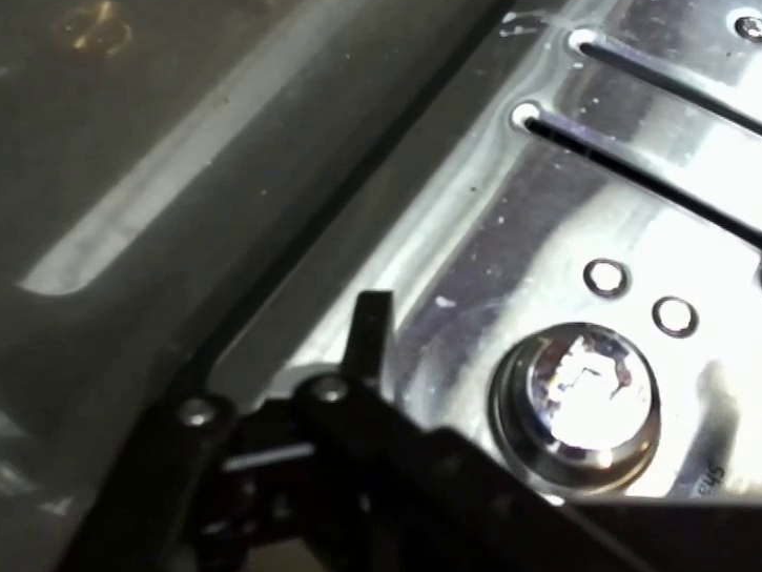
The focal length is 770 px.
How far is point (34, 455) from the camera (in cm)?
18.3
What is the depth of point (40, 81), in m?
0.141
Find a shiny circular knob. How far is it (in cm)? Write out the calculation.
Location: (572, 391)
Endpoints: (492, 405), (657, 405)
Apparent size = 657 - 492 = 165 px
Real size ≈ 3.8 cm
Depth = focal length * real size / apparent size = 770 * 3.8 / 165 = 17.7 cm
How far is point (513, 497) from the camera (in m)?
0.087
